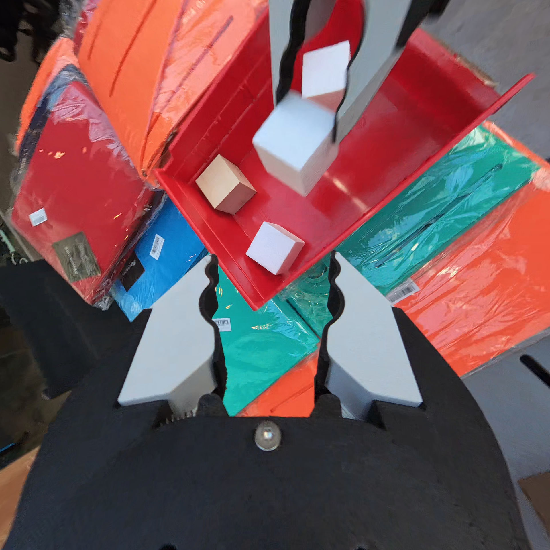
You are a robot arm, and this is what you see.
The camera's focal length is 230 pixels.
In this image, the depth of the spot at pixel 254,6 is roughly 10.4in.
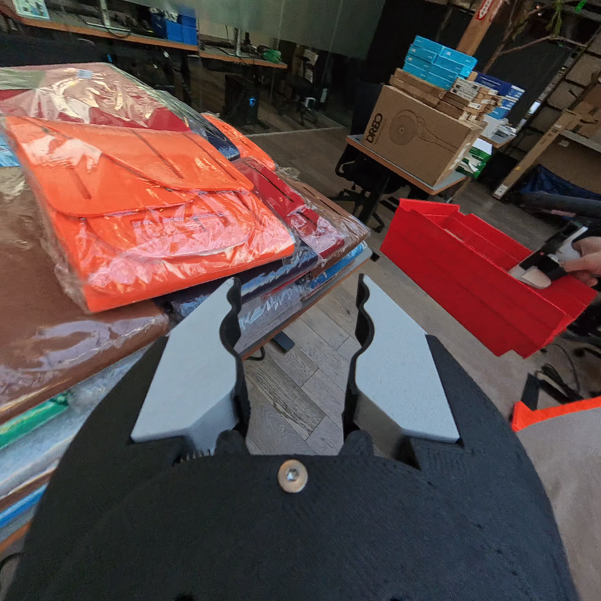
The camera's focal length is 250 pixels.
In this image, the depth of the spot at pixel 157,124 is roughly 20.0in.
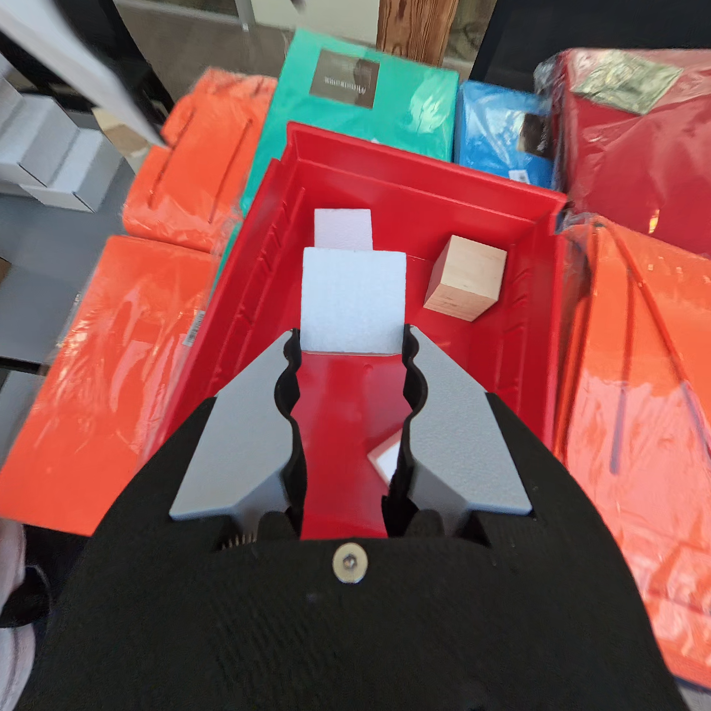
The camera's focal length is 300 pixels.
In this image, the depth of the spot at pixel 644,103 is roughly 14.8in.
